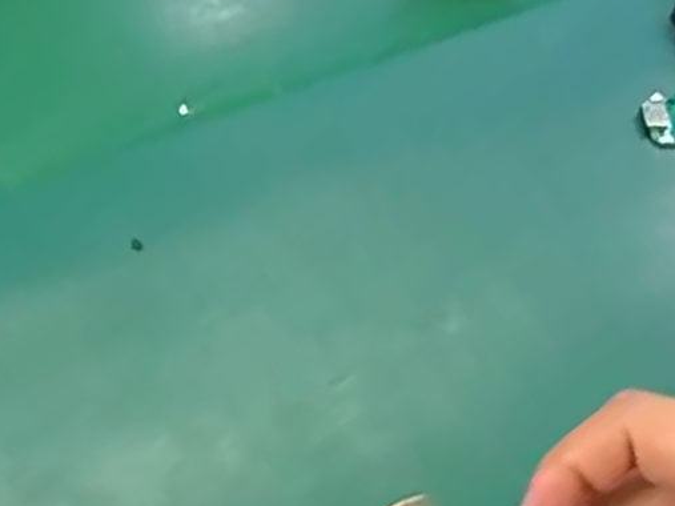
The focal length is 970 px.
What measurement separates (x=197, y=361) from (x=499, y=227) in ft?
0.479

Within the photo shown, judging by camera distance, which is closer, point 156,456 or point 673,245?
point 156,456

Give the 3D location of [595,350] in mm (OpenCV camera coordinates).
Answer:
(113, 43, 418)

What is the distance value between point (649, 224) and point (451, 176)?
95mm

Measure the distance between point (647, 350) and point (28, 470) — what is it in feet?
0.874

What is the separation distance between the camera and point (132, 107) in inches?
19.31

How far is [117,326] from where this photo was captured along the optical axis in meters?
0.418

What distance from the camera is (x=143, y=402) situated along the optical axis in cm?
40.0

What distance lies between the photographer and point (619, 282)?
0.430m

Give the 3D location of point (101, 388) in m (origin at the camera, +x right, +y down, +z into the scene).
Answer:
(-0.098, 0.057, 0.404)

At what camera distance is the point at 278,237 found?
43.4 centimetres

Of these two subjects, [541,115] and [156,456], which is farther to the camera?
[541,115]

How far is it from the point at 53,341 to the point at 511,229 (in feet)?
0.674

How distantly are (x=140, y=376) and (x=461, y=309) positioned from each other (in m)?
0.139

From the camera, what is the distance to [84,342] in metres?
0.416

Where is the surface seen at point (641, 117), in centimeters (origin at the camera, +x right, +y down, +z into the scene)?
(14.7, -6.5, 47.2)

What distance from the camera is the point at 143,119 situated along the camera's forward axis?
48.2cm

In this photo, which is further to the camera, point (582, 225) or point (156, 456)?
point (582, 225)

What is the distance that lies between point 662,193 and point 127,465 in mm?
272

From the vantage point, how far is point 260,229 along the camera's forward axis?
1.431 ft

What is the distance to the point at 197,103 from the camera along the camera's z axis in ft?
1.587
